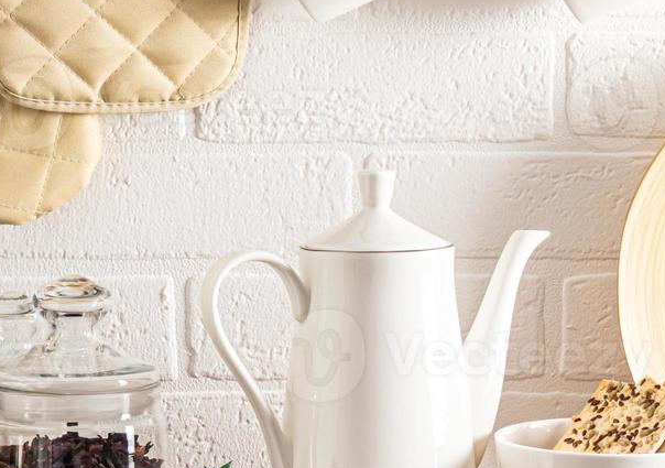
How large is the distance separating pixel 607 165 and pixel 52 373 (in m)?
0.47

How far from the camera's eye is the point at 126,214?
112 centimetres

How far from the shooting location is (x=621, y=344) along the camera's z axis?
1.11m

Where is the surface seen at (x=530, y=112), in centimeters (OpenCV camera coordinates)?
(16, -10, 111)

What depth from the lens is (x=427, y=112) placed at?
3.65ft

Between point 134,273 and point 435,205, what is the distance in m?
0.25

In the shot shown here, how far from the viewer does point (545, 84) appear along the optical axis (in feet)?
3.63

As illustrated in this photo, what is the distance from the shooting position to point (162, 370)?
1.13m

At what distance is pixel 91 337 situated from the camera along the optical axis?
1.02 meters

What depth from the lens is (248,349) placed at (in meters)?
1.13

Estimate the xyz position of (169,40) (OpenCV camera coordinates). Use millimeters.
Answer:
(-129, -153, 1070)

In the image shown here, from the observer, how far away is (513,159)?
1113mm

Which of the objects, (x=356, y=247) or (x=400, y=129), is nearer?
(x=356, y=247)

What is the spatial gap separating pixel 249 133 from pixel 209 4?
11 cm

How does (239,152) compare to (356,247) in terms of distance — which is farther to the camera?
(239,152)

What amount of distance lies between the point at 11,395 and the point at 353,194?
317 millimetres

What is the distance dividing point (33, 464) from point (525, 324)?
406 mm

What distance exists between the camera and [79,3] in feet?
3.48

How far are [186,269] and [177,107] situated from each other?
0.45ft

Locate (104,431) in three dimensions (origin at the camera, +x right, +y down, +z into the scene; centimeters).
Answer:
(-16, 14, 97)
